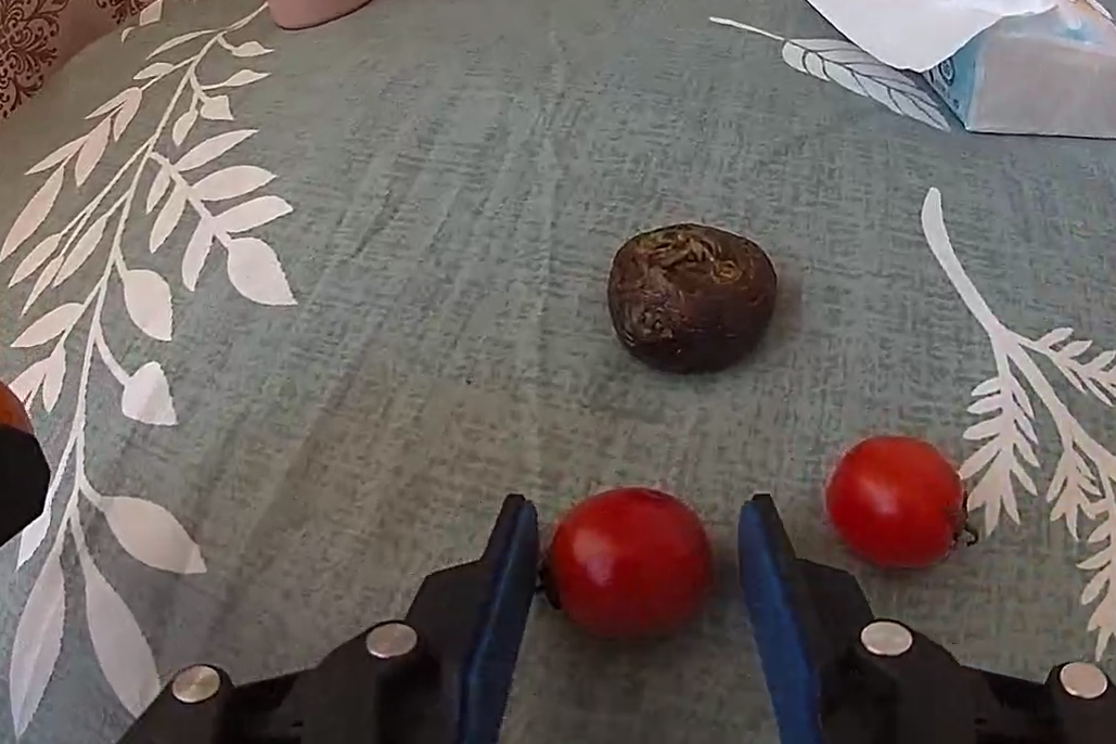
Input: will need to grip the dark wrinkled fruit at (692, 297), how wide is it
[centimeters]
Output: 4.0 centimeters.
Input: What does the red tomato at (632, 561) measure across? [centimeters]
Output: 2.9 centimeters.
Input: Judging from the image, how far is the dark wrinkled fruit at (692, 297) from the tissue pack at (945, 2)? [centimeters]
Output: 15.0 centimeters.
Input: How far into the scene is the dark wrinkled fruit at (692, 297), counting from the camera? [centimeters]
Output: 14.6 centimeters.
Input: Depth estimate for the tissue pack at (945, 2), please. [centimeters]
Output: 18.9 centimeters.
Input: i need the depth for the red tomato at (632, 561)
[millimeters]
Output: 108 millimeters.
